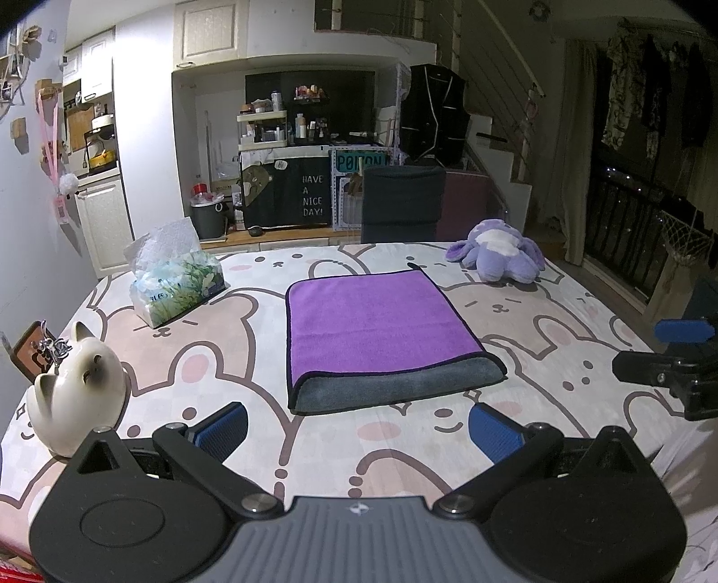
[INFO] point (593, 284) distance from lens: 7.7 ft
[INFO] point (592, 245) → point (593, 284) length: 1.7 ft
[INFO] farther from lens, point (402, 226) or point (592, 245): Point (592, 245)
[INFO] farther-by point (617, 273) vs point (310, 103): 1.5 ft
